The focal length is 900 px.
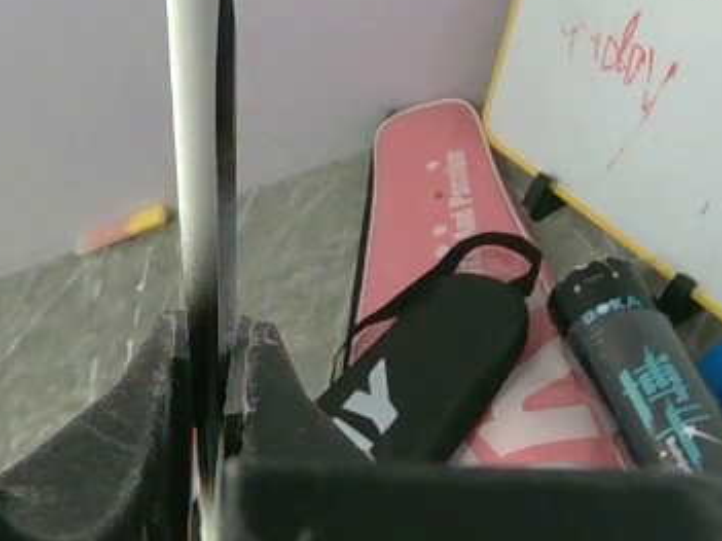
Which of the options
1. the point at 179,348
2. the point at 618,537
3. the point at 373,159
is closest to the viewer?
the point at 618,537

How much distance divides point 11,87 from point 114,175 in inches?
5.53

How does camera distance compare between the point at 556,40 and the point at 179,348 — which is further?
the point at 556,40

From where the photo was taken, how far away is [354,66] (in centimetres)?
82.6

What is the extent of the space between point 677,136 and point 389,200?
0.825ft

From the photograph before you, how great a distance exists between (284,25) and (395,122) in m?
0.139

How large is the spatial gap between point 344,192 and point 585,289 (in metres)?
0.318

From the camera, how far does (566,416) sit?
23.34 inches

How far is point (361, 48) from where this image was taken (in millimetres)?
811

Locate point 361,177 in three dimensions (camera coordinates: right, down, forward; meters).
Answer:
(-0.003, -0.090, 0.861)

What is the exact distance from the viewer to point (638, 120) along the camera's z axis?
63.8 cm

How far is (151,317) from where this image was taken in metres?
0.852

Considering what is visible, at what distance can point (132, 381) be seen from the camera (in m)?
0.108

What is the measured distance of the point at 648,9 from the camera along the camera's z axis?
2.042 feet

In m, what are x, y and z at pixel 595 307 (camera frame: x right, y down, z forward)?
(0.146, 0.023, 0.587)

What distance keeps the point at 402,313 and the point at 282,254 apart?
187mm

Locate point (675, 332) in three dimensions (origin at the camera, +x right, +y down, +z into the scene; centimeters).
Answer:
(20.6, 4.0, 62.2)

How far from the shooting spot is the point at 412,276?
27.94 inches

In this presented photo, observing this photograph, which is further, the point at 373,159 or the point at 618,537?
the point at 373,159

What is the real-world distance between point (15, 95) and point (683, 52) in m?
0.595

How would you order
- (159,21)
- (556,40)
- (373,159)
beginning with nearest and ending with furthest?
(556,40)
(159,21)
(373,159)

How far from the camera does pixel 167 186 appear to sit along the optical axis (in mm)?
923

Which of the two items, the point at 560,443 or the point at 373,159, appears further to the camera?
the point at 373,159
